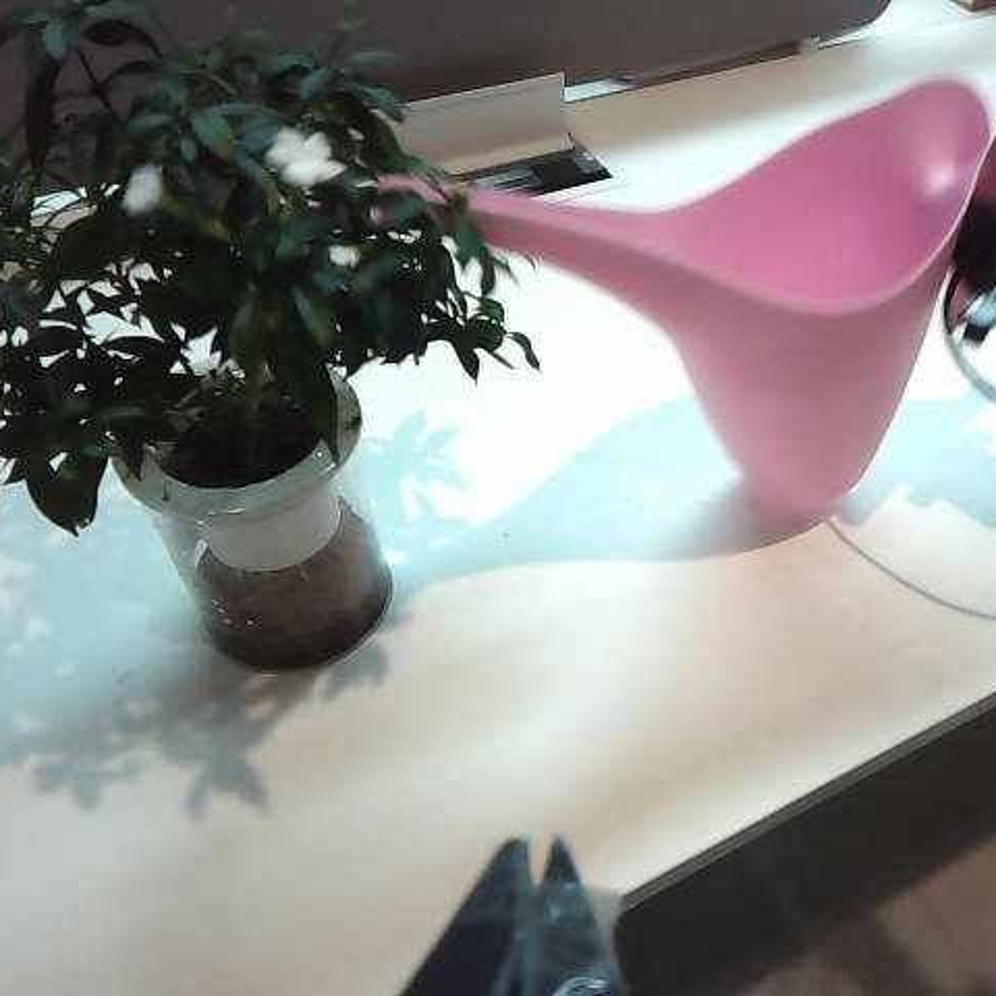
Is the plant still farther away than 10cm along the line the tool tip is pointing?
Yes
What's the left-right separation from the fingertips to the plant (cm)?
left by 16.1
